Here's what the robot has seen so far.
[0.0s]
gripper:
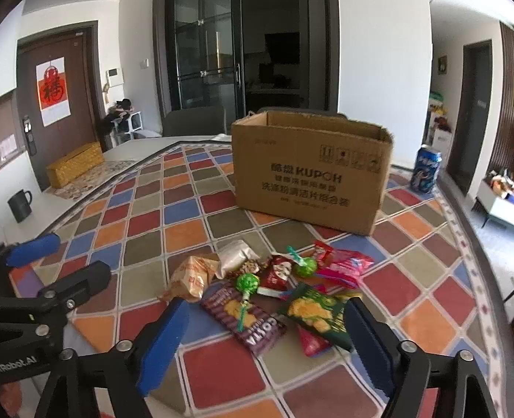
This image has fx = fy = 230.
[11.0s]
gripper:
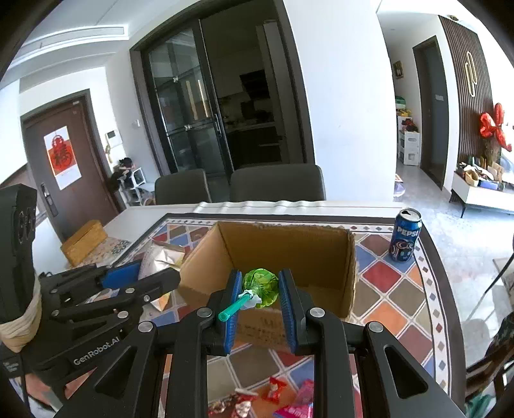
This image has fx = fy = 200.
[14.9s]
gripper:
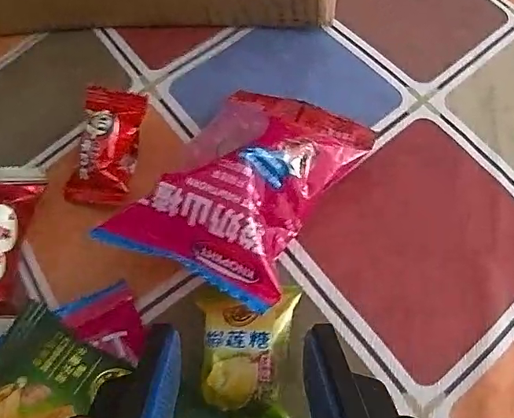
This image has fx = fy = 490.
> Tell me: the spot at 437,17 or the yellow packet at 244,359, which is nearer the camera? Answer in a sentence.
The nearer to the camera, of the spot at 437,17 and the yellow packet at 244,359, is the yellow packet at 244,359.
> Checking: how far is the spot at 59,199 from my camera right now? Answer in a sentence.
From the viewpoint of this photo, the spot at 59,199 is 16.7cm away.
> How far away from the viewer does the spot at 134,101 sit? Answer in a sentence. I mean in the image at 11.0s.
The estimated depth of the spot at 134,101 from the camera is 145.5cm.
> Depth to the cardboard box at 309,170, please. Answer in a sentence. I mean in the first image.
The camera is separated from the cardboard box at 309,170 by 30.1cm.
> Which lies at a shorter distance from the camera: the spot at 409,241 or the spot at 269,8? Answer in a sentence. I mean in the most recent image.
Of the spot at 409,241 and the spot at 269,8, the camera is closer to the spot at 409,241.
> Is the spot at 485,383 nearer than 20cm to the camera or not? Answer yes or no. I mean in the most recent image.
yes
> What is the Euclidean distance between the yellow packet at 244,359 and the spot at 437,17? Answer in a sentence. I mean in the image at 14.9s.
The distance separating the yellow packet at 244,359 and the spot at 437,17 is roughly 15.9cm.
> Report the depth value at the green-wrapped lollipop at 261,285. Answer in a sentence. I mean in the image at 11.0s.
The estimated depth of the green-wrapped lollipop at 261,285 from the camera is 11.6cm.
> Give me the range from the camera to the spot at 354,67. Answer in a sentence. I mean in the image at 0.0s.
In camera coordinates, the spot at 354,67 has a depth of 112.4cm.
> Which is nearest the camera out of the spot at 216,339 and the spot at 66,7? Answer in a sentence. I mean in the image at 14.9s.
Of the spot at 66,7 and the spot at 216,339, the one nearer the lens is the spot at 216,339.
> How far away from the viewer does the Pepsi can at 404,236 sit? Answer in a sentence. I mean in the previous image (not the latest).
From where the picture was taken, the Pepsi can at 404,236 is about 32.0cm away.
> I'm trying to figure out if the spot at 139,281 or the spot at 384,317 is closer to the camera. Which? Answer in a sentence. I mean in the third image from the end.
Comparing how far the spot at 139,281 and the spot at 384,317 are from the camera, the nearer is the spot at 384,317.
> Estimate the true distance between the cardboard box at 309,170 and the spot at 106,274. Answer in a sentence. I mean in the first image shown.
The actual distance between the cardboard box at 309,170 and the spot at 106,274 is close to 26.5cm.
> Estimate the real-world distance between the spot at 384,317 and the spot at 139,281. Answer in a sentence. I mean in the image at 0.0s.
The straight-line distance between the spot at 384,317 and the spot at 139,281 is 31.1cm.
